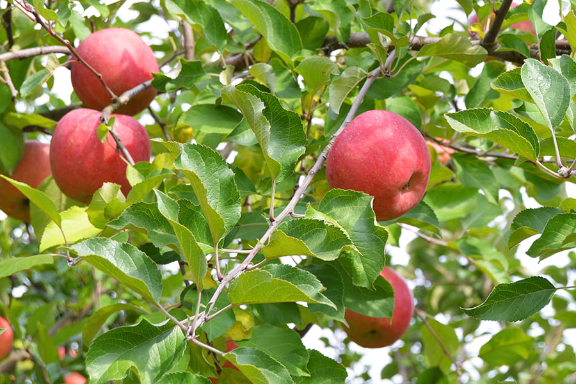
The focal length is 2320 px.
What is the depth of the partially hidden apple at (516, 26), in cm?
201.8
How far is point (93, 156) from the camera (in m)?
1.623
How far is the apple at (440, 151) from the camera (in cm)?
180.6
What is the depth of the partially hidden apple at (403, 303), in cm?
172.9
